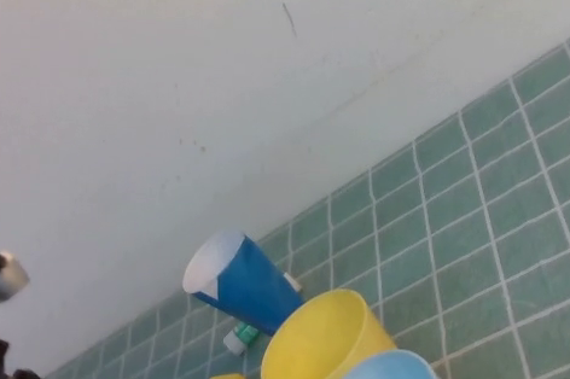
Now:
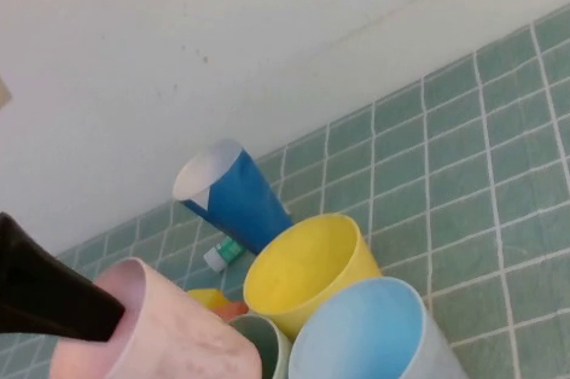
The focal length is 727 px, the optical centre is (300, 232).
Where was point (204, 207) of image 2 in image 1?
[214, 296]
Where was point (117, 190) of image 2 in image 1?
[133, 282]
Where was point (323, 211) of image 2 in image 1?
[332, 283]
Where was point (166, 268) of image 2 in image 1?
[187, 356]
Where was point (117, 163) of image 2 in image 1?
[130, 257]
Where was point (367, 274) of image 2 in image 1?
[378, 347]
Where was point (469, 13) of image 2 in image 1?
[449, 76]
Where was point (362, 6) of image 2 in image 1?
[346, 82]
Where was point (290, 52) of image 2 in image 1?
[283, 132]
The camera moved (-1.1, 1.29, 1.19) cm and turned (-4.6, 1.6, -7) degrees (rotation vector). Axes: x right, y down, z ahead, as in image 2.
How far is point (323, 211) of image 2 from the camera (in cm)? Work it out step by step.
In image 1: (332, 283)
Lens distortion: small
Corrected for the turn = (332, 283) rotated by (4.6, -1.6, 7) degrees = (309, 227)
Parallax in y = 227 - 211 = 16 px
Pixels from centre = 227 - 232 = -5 px
Depth = (focal length * move down - pixels from centre * move ahead) / parallax = (727 * 1.29 - (-5) * 1.19) / 16 = (937.83 - (-5.95)) / 16 = 943.78 / 16 = 59.0 cm
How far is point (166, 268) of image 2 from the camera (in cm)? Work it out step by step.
In image 1: (187, 356)
Lens distortion: small
Corrected for the turn = (187, 356) rotated by (4.6, -1.6, 7) degrees = (157, 281)
Parallax in y = 281 - 268 = 13 px
Pixels from centre = 281 - 232 = 49 px
Depth = (focal length * move down - pixels from centre * move ahead) / parallax = (727 * 1.29 - 49 * 1.19) / 13 = (937.83 - 58.31) / 13 = 879.52 / 13 = 67.7 cm
